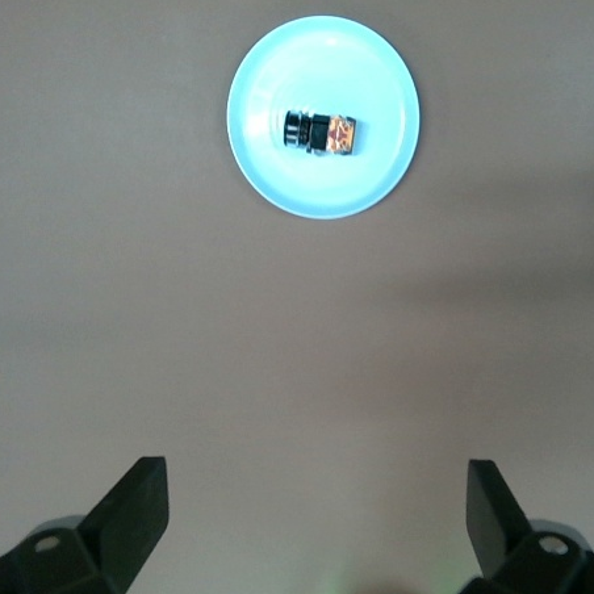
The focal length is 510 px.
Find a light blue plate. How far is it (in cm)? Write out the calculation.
Location: (321, 65)
Edges: (253, 47), (392, 187)
Size in the image = √((392 − 253)² + (187 − 47)²) = 197 px
True size ≈ 18.5 cm
Distance = focal length × true size ÷ size in the image = 510 × 18.5 ÷ 197 = 47.9 cm
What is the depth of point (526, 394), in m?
0.579
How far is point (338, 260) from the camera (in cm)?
54.5
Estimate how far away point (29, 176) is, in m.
0.534
